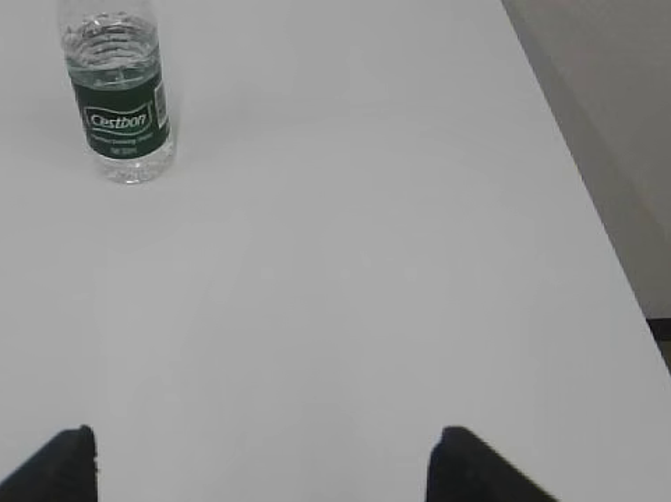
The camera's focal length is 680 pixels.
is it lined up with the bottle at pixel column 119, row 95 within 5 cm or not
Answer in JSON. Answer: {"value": false}
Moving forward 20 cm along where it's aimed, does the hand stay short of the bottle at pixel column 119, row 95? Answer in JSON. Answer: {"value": true}
